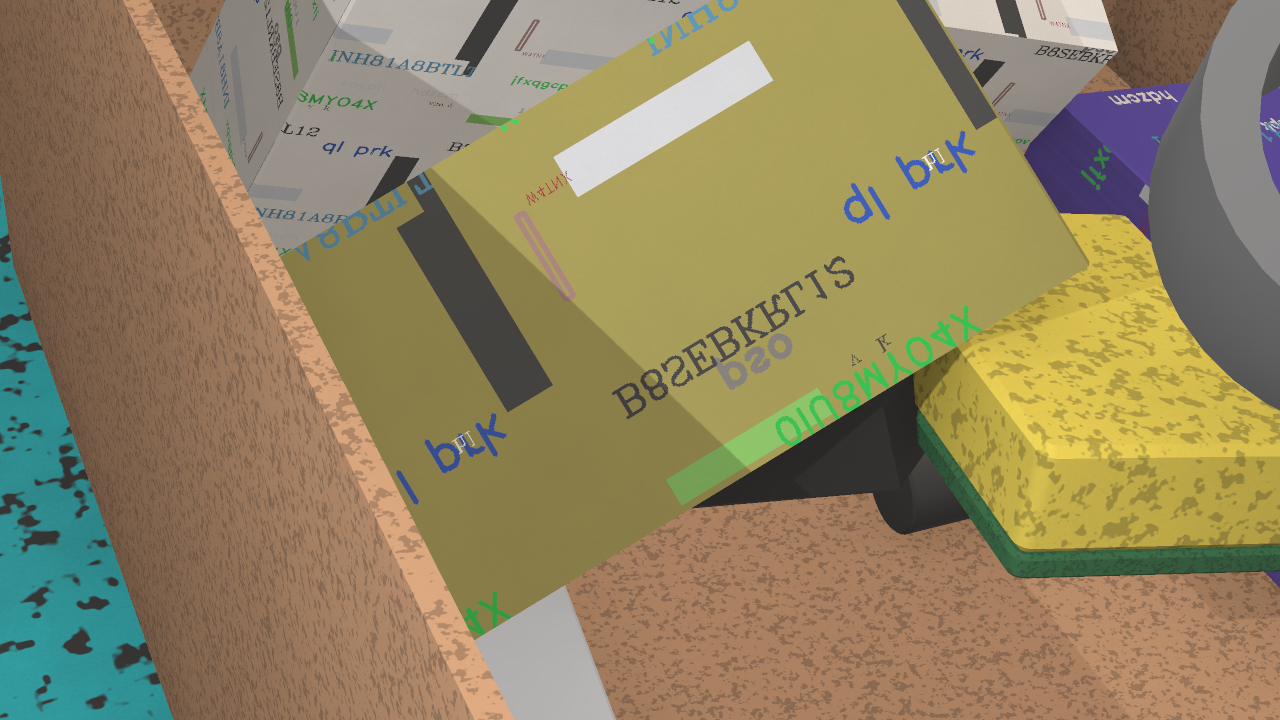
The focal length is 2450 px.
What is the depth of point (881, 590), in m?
0.660
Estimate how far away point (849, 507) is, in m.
0.687
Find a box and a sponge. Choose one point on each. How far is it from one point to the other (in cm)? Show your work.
Box: at (673, 279), depth ≈ 52.6 cm
Sponge: at (1104, 430), depth ≈ 50.7 cm
Difference in the image plane ≈ 9.4 cm
Depth difference = 52.6 - 50.7 = 1.9 cm
Straight-line distance = √(difference in the image plane² + depth difference²) = √(9.4² + 1.9²) = 9.6 cm
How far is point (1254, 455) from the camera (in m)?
0.512
